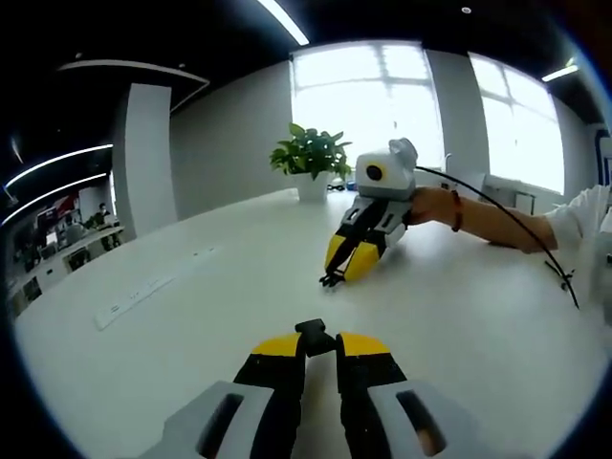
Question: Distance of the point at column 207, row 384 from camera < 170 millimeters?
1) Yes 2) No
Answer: 1

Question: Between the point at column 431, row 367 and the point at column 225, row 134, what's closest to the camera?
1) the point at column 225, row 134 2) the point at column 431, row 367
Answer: 2

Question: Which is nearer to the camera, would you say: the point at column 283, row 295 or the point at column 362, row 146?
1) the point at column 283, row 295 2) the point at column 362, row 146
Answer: 1

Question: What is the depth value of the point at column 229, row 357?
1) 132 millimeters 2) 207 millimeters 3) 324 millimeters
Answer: 1

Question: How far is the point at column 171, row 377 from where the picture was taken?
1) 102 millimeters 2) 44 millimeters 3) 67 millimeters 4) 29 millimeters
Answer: 1

